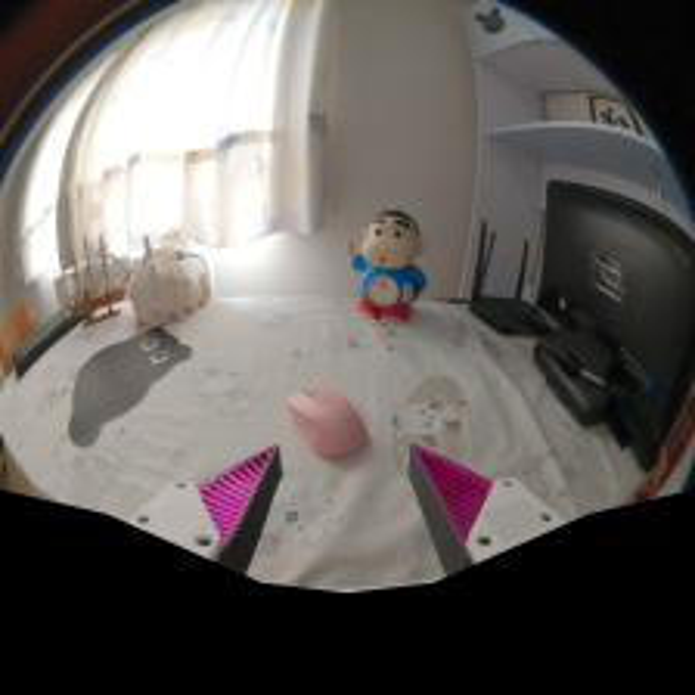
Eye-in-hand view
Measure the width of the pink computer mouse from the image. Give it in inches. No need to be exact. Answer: 2 in
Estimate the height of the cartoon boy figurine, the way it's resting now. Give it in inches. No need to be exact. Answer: 8 in
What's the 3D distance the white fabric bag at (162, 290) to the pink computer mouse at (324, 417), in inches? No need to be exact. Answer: 17 in
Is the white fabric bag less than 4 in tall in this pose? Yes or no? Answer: no
